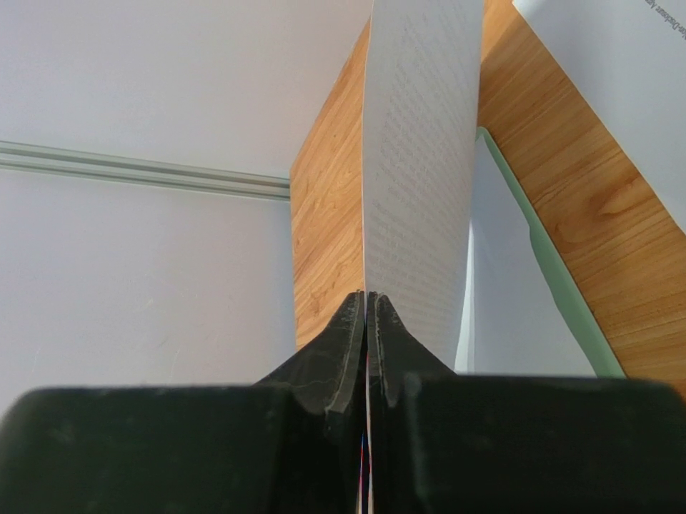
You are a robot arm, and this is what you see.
What's the z-distance of the folder at [565, 290] from the camera? Answer in a sentence.
I'd say 239 millimetres.
What's the z-distance of the plain sheet at [505, 300] from the camera? Answer in a sentence.
I'd say 282 millimetres.
What's the z-distance of pixel [309, 125] from the camera? Answer in a sentence.
I'd say 706 millimetres.
What's the z-distance of pixel [589, 46] from the camera? Answer in a sentence.
I'd say 234 millimetres.
What's the z-distance of pixel [344, 81] from the camera? Answer in a sentence.
I'd say 588 millimetres.
What's the z-distance of pixel [685, 165] from the camera? Answer in a sentence.
I'd say 184 millimetres.
How far off is pixel [20, 174] from whoever took this picture? Answer in a sentence.
It's about 709 millimetres away.
the depth at pixel [47, 361]? Tell me briefly.
Approximately 640 millimetres.
